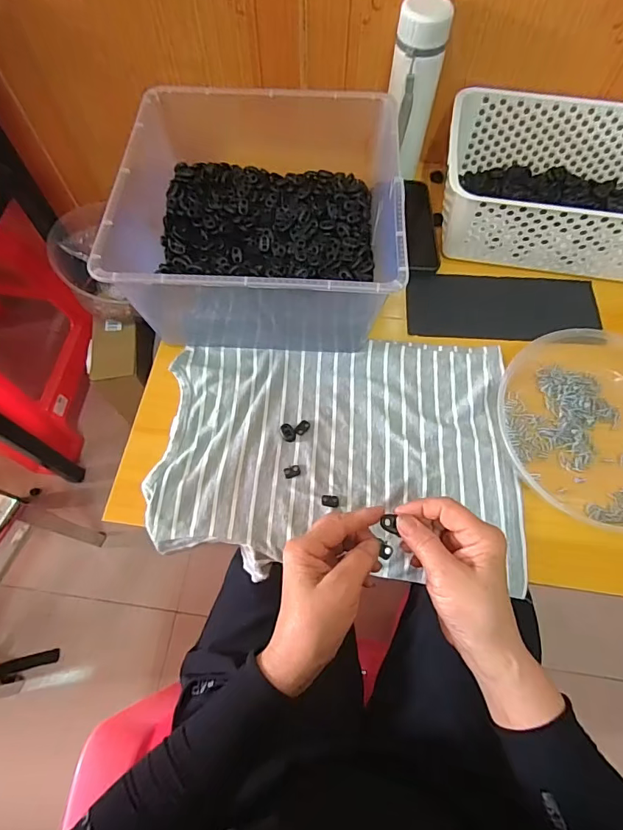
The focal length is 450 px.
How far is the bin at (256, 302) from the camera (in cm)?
54.7
